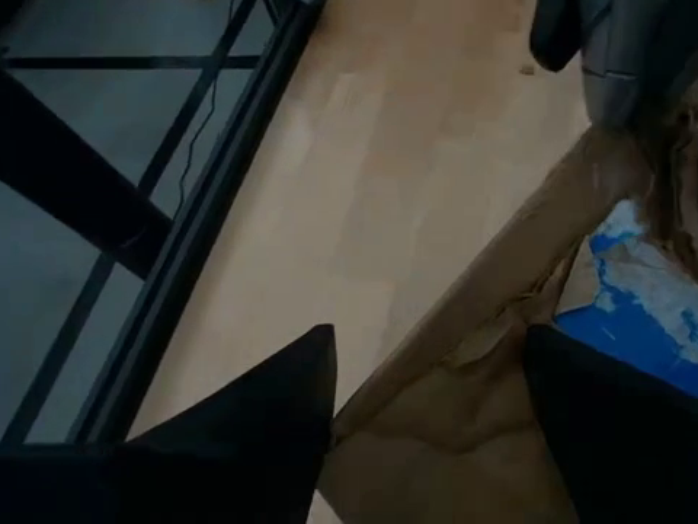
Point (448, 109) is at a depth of 280 mm.
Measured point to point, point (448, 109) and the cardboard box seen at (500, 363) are 211 mm apart.
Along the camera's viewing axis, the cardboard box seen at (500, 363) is 105 mm out.
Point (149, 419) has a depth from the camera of 247 mm.
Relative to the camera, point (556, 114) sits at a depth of 260 mm.
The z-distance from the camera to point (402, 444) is 98 mm.
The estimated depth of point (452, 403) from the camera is 101 mm.
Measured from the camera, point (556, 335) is 95 mm away.
